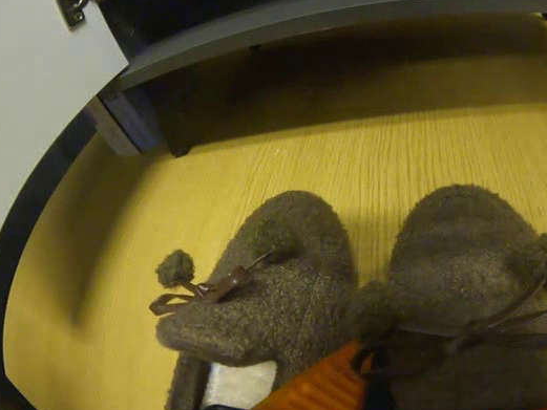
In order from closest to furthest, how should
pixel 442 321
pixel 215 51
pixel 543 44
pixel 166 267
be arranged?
1. pixel 442 321
2. pixel 166 267
3. pixel 215 51
4. pixel 543 44

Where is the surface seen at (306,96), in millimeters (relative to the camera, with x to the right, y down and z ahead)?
(29, -128, 339)

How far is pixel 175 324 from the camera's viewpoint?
0.406 ft

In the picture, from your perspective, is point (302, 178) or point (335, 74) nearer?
point (302, 178)

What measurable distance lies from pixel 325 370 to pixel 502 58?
0.364 metres

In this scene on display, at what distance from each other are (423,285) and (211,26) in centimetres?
27.3

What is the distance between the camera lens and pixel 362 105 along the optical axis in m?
0.292

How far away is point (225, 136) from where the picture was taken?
35.0 cm

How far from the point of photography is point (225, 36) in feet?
0.683

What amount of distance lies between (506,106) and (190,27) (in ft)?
1.031

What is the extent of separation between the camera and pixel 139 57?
0.284 meters

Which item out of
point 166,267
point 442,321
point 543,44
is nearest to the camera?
point 442,321

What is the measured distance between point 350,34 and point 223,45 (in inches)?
11.38

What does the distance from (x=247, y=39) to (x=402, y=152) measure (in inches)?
5.86

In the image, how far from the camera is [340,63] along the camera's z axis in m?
0.364

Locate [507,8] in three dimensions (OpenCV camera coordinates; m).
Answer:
(0.128, -0.140, 0.134)

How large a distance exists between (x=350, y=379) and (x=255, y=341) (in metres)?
0.039

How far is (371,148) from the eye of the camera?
25.1 centimetres

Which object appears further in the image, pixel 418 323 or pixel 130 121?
pixel 130 121

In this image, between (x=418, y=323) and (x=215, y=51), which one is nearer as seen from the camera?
(x=418, y=323)

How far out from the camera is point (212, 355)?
0.117m

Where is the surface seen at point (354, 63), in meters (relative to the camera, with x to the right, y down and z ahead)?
(0.083, -0.188, 0.354)

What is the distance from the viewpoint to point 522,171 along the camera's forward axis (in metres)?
0.178
